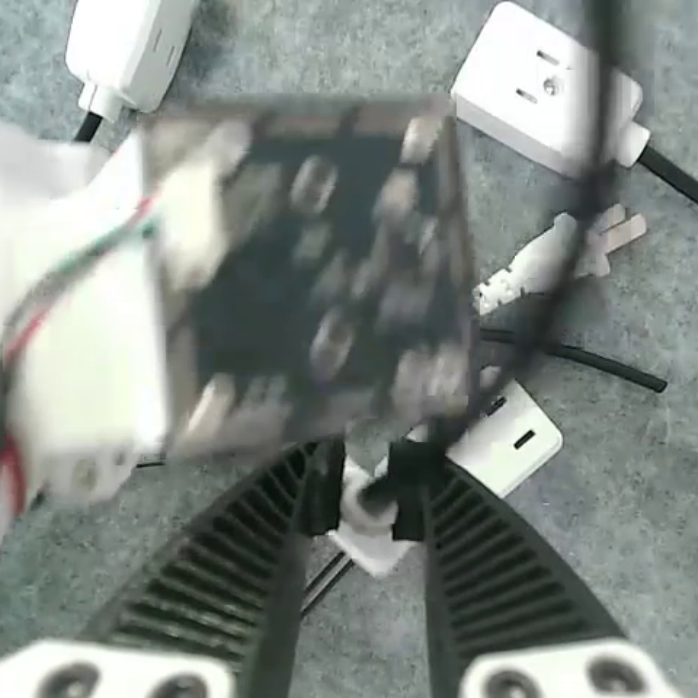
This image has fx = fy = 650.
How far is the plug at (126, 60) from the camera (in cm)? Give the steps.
Actual span ≈ 3.3 cm
Opposite edges: (66, 60), (178, 60)
Span in the image = 178 - 66 = 112 px
Distance from the camera = focal length × actual span / span in the image = 650 × 3.3 / 112 = 19.2 cm
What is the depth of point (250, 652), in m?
0.078
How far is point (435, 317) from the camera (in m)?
0.084
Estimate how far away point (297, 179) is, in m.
0.079
